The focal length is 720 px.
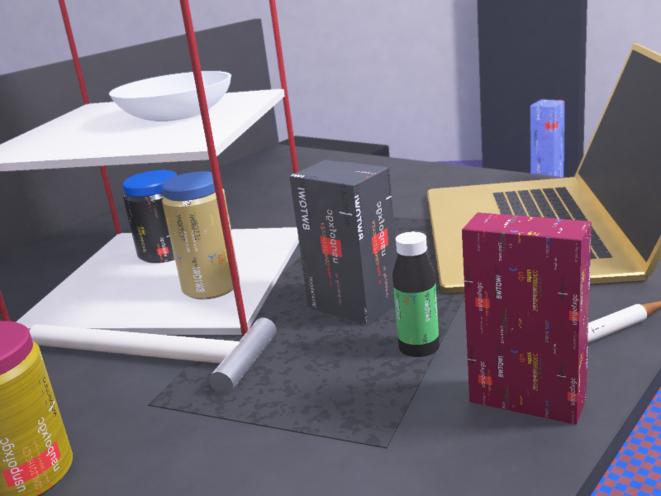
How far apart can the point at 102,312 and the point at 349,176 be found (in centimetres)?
36.9

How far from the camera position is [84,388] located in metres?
0.775

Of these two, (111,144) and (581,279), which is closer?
(581,279)

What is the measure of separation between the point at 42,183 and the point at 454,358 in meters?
0.800

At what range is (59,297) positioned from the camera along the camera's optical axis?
3.187ft

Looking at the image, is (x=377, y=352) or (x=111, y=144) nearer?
(x=377, y=352)

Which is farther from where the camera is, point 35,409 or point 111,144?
point 111,144

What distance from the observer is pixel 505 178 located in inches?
48.74

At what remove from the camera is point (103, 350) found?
2.710ft

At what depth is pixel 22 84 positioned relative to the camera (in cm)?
115.9

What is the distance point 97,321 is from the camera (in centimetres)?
89.3

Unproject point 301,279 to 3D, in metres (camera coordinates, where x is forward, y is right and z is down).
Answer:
(0.957, -0.038, 0.042)

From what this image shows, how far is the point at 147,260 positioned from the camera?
1.036 meters

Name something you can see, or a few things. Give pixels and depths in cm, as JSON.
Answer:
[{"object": "laptop", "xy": [594, 194], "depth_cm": 106.0}, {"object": "box", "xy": [527, 313], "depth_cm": 60.8}, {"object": "bowl", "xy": [173, 102], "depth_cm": 86.2}]

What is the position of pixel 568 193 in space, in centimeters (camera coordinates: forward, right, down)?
(109.7, 36.0, -8.2)

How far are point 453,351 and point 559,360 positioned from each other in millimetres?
161

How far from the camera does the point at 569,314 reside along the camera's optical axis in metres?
0.589

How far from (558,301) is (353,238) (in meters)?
0.261
